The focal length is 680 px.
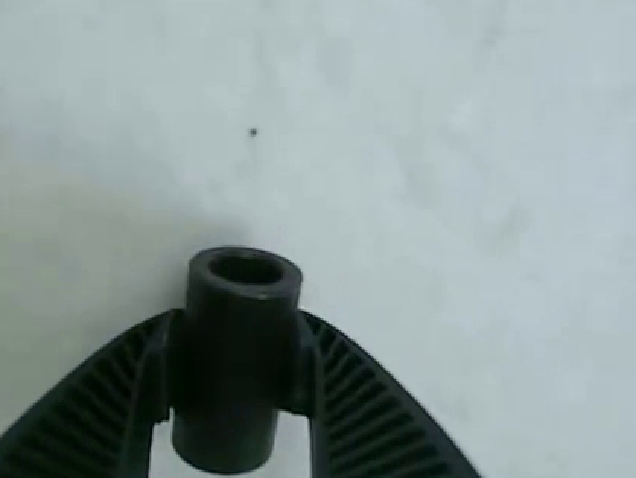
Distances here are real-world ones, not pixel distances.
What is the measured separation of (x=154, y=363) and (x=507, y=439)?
72mm

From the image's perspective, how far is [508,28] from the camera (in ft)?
0.376

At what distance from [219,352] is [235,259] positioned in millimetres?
17

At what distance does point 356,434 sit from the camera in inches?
3.84

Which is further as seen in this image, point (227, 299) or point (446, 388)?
point (446, 388)

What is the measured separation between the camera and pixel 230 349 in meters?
0.111

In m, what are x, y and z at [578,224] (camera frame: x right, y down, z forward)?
(0.046, -0.003, 0.126)

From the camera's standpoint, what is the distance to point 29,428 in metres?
0.093

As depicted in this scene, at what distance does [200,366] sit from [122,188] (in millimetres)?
34

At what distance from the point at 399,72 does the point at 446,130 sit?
0.013 meters

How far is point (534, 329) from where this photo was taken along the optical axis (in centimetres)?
13.2

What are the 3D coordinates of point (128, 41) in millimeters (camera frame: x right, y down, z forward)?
(-31, -32, 111)

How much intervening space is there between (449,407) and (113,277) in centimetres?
6.9

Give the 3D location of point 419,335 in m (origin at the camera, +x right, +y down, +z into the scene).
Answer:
(0.019, 0.018, 0.130)

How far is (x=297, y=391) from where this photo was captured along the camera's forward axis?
0.380ft

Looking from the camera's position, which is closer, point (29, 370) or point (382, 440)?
point (382, 440)

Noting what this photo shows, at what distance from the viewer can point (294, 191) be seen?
120mm

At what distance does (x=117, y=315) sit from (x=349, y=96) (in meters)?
0.057

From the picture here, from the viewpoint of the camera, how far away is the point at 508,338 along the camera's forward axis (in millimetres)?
132

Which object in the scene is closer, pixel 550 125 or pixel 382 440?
pixel 382 440

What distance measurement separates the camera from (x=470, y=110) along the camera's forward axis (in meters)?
0.118
